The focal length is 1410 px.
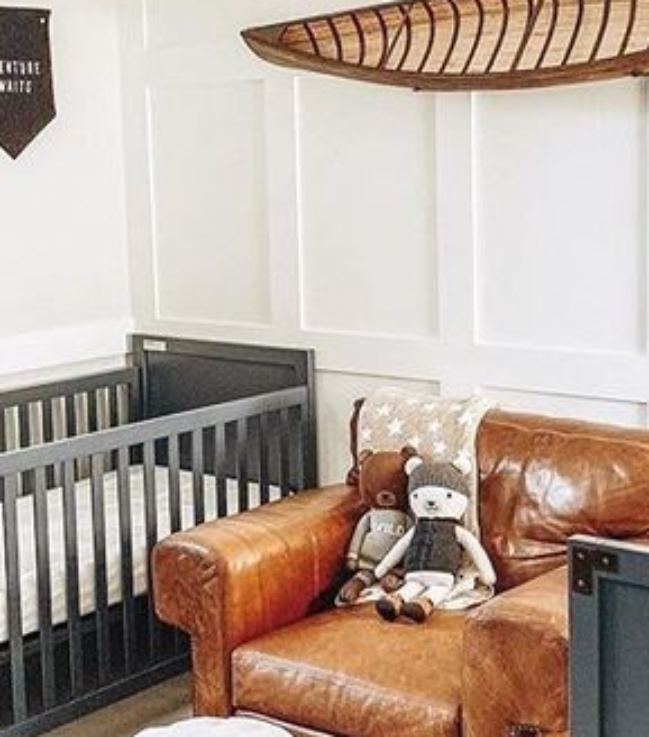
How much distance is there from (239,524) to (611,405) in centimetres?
93

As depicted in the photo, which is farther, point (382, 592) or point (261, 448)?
point (261, 448)

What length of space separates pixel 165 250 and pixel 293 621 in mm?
1494

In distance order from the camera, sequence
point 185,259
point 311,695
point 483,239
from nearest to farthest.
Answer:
point 311,695, point 483,239, point 185,259

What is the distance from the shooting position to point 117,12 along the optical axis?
4.21m

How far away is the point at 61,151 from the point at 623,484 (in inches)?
79.1

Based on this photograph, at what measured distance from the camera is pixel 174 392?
4213mm

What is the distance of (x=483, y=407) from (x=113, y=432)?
33.8 inches

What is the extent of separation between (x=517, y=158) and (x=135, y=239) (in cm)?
137

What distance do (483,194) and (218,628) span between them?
4.18ft

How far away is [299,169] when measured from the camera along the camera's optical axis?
12.6 ft

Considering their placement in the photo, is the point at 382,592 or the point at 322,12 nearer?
the point at 382,592

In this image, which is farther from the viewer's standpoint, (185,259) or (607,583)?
(185,259)

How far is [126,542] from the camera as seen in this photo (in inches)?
130

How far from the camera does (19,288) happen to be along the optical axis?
4.01 m

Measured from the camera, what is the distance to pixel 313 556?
10.4 ft

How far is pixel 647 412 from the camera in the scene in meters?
3.27

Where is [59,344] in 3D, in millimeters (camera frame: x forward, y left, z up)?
(4103, 778, 69)

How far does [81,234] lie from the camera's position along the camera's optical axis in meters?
4.19

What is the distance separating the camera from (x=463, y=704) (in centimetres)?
255

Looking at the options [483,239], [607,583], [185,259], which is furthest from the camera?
[185,259]

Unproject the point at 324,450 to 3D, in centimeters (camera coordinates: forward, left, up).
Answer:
(391, 0, -23)

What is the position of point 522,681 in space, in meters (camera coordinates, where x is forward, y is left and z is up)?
(2.44, -0.34, -0.54)
